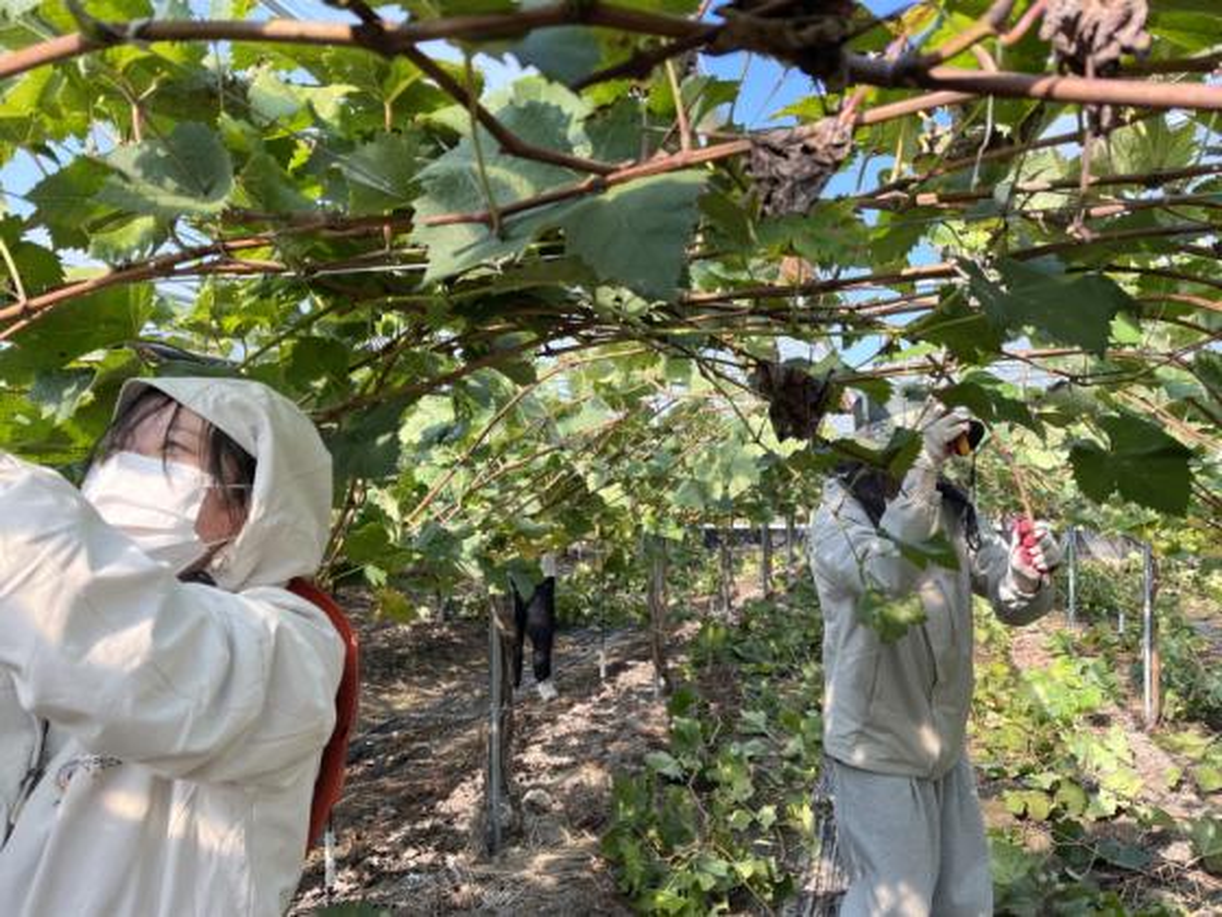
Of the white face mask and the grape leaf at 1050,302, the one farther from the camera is the white face mask.
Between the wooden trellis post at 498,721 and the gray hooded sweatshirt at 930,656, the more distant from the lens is the wooden trellis post.
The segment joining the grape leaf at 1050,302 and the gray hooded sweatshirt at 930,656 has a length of 1.5 m.
